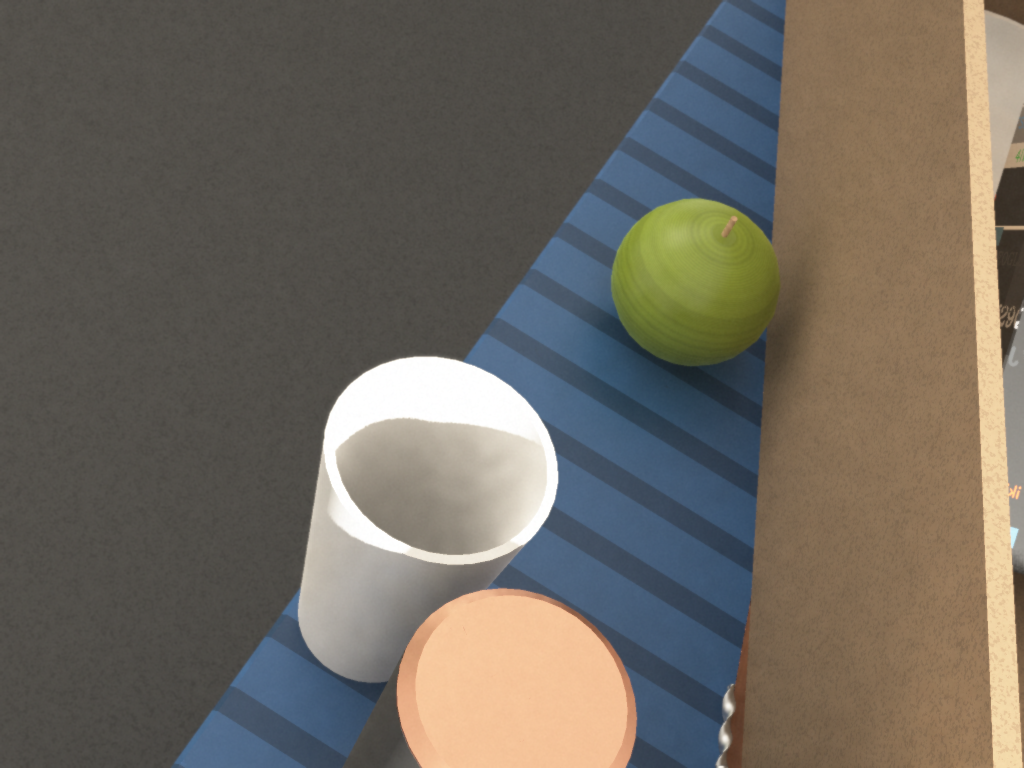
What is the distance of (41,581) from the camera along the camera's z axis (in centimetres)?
147.0

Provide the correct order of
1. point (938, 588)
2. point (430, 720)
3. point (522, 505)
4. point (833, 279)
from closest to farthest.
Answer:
1. point (430, 720)
2. point (938, 588)
3. point (522, 505)
4. point (833, 279)

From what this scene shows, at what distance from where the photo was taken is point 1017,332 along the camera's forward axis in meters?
0.583

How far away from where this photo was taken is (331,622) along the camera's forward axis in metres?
0.516

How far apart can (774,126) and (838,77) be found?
7.4cm

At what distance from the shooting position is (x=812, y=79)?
2.368 feet

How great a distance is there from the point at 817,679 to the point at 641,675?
0.253 ft

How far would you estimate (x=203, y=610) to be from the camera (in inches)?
58.94

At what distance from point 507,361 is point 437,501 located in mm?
112

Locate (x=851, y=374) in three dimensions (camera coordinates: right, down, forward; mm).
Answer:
(119, -3, 568)

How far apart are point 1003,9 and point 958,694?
19.93 inches

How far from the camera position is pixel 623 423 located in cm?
63.7

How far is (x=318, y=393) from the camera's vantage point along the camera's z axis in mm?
1662

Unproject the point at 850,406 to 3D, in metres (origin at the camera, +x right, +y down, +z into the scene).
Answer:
(0.117, 0.008, 0.561)

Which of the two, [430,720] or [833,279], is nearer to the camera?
[430,720]

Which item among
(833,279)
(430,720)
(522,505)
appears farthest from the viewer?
(833,279)

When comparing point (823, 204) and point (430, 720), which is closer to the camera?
point (430, 720)

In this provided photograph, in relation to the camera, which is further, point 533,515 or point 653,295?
point 653,295

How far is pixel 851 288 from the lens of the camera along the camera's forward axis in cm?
59.3

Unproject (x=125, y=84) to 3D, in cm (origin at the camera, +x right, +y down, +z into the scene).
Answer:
(-43.5, -33.7, 181.8)

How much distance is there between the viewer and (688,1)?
2.165m

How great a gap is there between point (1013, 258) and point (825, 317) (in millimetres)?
72

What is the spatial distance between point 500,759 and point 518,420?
0.117m
